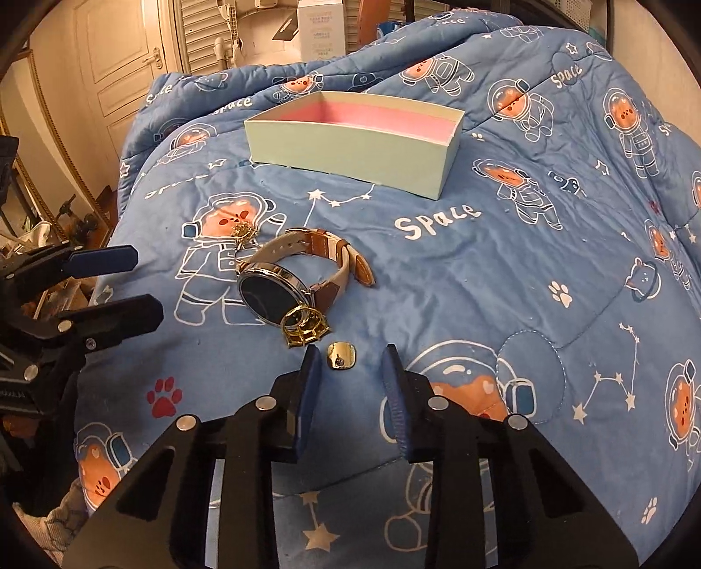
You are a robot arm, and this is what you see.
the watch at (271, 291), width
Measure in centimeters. 6.5
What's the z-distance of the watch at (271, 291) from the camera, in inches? 4.8
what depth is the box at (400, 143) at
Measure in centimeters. 18.0
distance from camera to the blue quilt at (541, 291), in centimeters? 14.4
